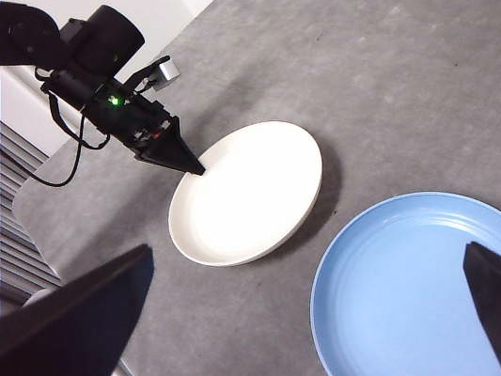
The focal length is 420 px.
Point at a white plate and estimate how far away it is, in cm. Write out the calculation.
Location: (248, 195)
Edges: (180, 250), (313, 139)
Size in the image = sqrt((313 - 180)^2 + (250 - 139)^2) = 173 px
Actual size ≈ 19.1 cm
Distance = focal length * actual size / size in the image = 420 * 19.1 / 173 = 46.4 cm
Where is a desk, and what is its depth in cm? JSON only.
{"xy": [450, 53], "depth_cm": 54.0}
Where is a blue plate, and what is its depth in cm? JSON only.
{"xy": [432, 289], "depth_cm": 36.9}
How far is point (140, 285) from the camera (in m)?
0.12
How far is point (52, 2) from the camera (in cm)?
120.0
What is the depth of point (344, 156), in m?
0.50
